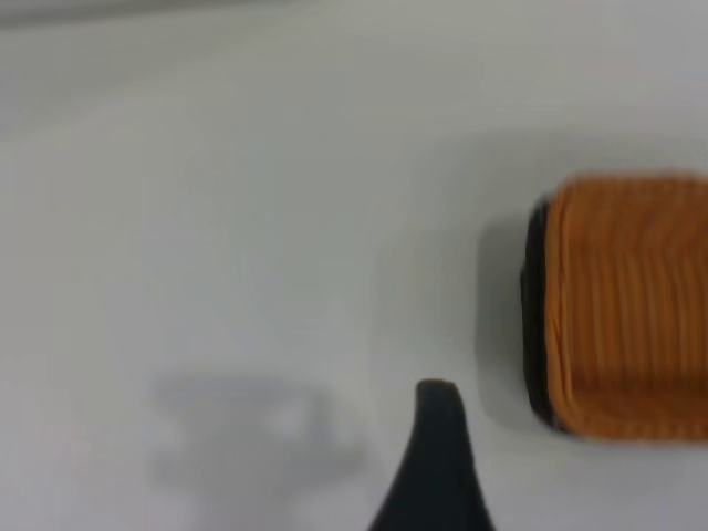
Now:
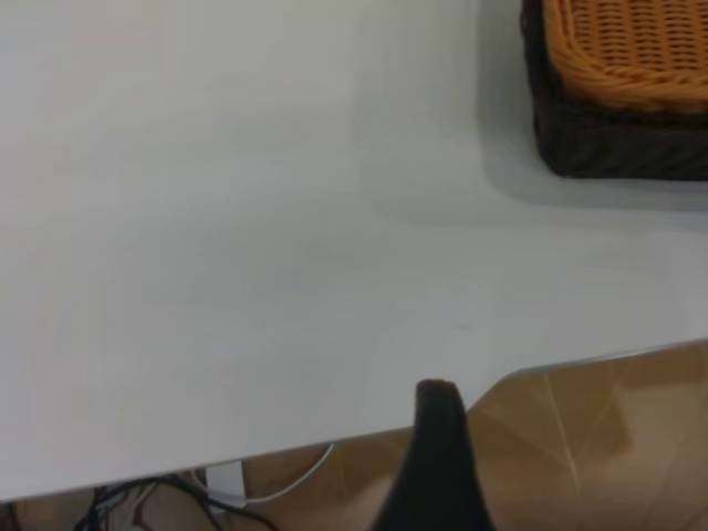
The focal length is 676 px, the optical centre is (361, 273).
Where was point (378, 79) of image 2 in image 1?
[385, 325]
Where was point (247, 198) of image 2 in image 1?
[273, 447]
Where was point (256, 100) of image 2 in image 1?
[278, 349]
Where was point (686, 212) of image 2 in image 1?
[638, 451]
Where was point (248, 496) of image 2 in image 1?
out of view
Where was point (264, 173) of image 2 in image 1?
[288, 422]
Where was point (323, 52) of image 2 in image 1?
[336, 299]
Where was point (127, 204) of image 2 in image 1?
[169, 457]
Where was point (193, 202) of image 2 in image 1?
[226, 454]
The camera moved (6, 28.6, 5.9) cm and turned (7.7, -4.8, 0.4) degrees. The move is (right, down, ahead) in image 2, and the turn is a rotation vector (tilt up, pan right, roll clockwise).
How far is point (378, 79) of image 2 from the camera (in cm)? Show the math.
In image 1: (385, 325)
Lens distortion: small
Without the rotation = (385, 325) rotated by (-7.7, 4.8, -0.4) degrees = (444, 418)
Shift in y = 418 - 79 = 339 px
Pixels from centre = 418 - 273 = 145 px
Depth = (focal length × move down - pixels from centre × move ahead) / shift = (676 × 28.6 - 145 × 5.9) / 339 = (19333.6 - 855.5) / 339 = 18478.1 / 339 = 54.5 cm
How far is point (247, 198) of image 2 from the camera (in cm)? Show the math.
In image 1: (273, 447)
Lens distortion: small
Without the rotation = (273, 447) rotated by (-7.7, 4.8, -0.4) degrees = (329, 547)
Shift in y = 547 - 198 = 349 px
Pixels from centre = 547 - 273 = 274 px
Depth = (focal length × move down - pixels from centre × move ahead) / shift = (676 × 28.6 - 274 × 5.9) / 349 = (19333.6 - 1616.6) / 349 = 17717 / 349 = 50.8 cm
